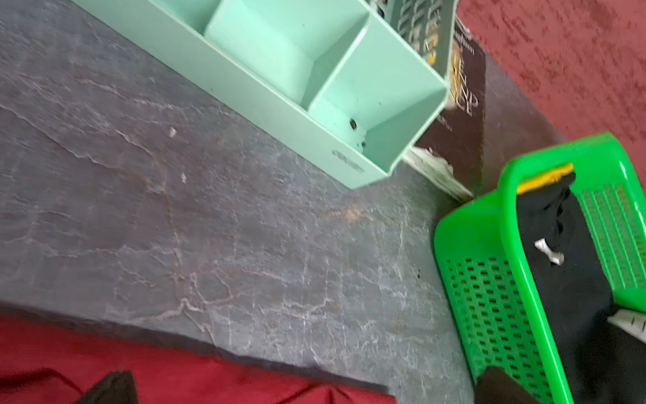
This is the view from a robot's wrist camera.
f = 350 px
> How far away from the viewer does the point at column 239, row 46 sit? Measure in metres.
0.24 metres
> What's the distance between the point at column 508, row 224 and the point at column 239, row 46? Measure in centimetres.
23 centimetres
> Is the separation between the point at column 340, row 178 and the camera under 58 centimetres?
yes
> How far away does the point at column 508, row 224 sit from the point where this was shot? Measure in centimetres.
27 centimetres
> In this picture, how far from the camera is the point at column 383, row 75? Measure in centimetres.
27 centimetres
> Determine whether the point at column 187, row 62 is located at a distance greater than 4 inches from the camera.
yes
